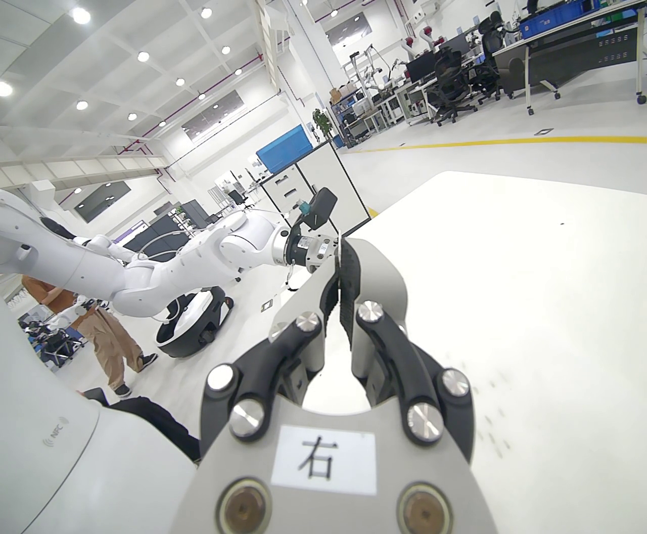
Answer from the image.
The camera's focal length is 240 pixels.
<question>In three-dimensional space, how far apart are pixel (428, 146) and pixel (421, 122)? (Unit: meters) Just the number.</question>
<answer>2.05</answer>
<question>pixel (428, 146) or pixel (421, 122) nearer to camera</question>
<answer>pixel (428, 146)</answer>
<question>Pixel (542, 373) further away than pixel (465, 68)? (yes/no)</question>
<answer>no</answer>
<question>From the camera's point of view, is pixel (242, 33) more than 4 m away? (yes/no)</question>
<answer>yes</answer>
